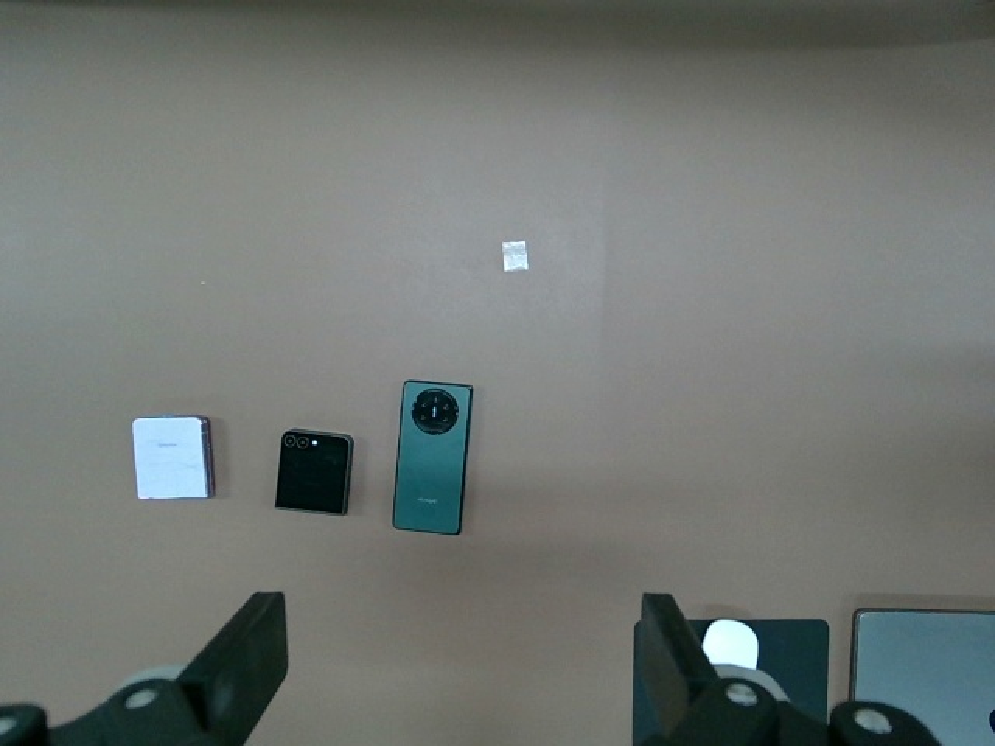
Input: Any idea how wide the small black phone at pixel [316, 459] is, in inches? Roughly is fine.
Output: Roughly 3 in.
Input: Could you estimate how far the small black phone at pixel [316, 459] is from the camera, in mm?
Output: That's 617 mm.
